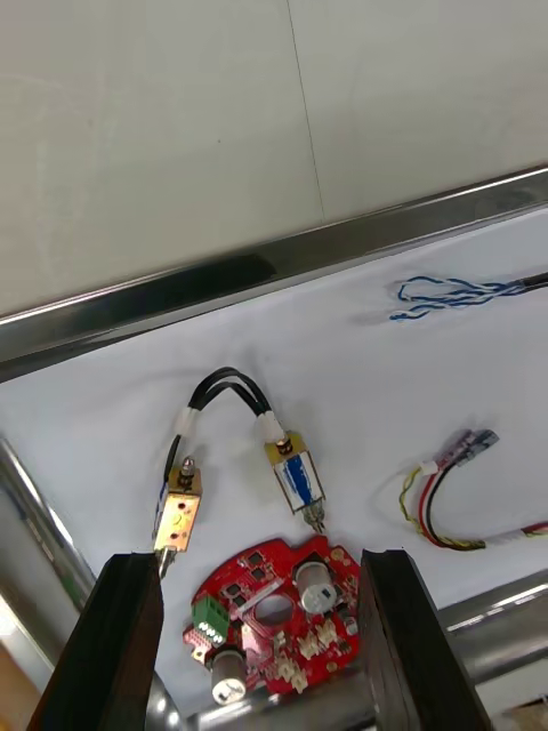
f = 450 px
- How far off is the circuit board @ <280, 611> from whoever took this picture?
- I'd estimate 22 cm.
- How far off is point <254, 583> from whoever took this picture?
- I'd estimate 21 cm.
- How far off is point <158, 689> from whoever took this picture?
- I'd estimate 23 cm.
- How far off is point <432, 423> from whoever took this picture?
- I'd estimate 20 cm.
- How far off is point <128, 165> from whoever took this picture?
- I'd estimate 14 cm.
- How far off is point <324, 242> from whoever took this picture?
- I'd estimate 13 cm.
